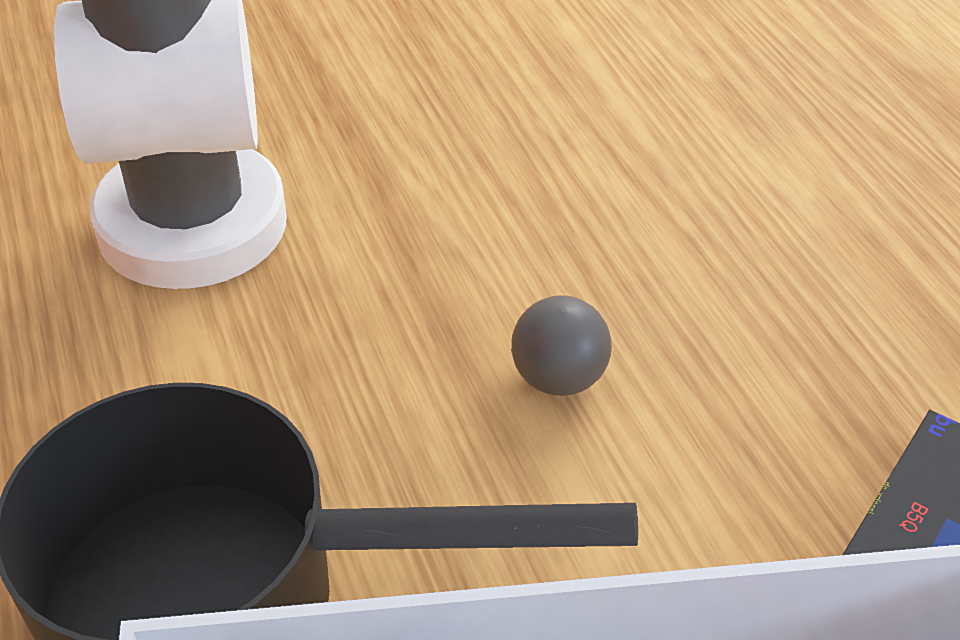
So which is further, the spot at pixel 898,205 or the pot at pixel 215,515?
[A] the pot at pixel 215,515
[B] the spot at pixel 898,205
B
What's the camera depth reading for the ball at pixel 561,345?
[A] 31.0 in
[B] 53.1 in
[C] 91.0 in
A
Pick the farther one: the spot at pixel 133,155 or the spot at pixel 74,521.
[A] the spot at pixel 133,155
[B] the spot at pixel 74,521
A
